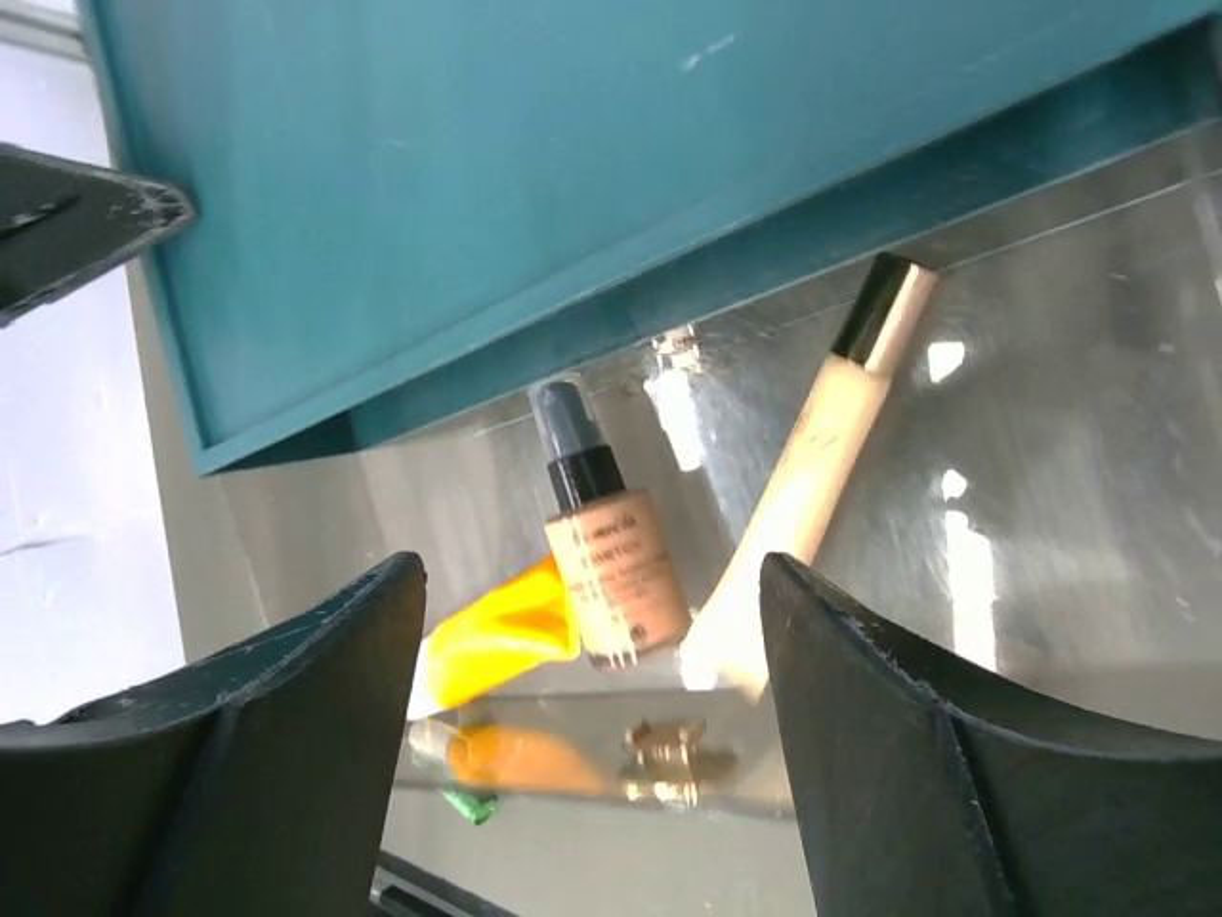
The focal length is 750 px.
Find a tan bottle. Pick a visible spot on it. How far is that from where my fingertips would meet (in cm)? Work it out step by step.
Where the fingertips would meet: pixel (592, 566), depth ≈ 14.9 cm
Tan bottle: pixel (604, 535), depth ≈ 24.4 cm
Ahead = object depth − fingertip depth = 24.4 − 14.9 = 9.5 cm
Right of the fingertips ≈ 0.2 cm
Down from the fingertips ≈ 0.3 cm
Total distance = √(ahead² + right² + down²) = √(9.5² + 0.2² + 0.3²) = 9.5 cm
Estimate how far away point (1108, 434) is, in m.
0.253
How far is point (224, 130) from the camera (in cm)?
26.2
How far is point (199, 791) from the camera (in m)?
0.065
